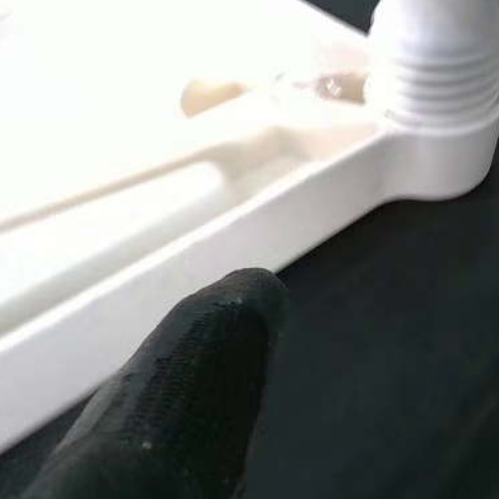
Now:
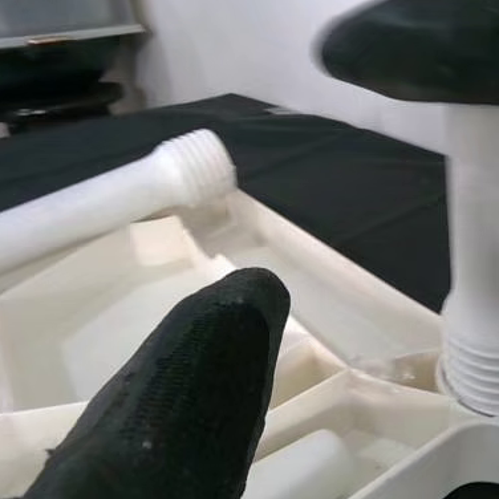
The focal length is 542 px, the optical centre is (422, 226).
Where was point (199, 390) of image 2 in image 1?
on the gripper
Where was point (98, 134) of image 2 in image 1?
out of view
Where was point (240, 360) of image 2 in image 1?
on the gripper
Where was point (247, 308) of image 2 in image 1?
on the gripper
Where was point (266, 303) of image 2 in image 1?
on the gripper
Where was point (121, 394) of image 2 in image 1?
on the gripper
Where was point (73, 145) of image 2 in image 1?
out of view
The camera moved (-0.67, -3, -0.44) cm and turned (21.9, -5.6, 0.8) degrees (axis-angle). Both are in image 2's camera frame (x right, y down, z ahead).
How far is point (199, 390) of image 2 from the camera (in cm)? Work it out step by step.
Same point in image 1: it moves with the camera, so can't triangulate
Depth by eye ≈ 6.7 cm
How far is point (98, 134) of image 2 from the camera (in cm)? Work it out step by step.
Same point in image 1: out of view, so can't triangulate
Depth by eye ≈ 83.9 cm
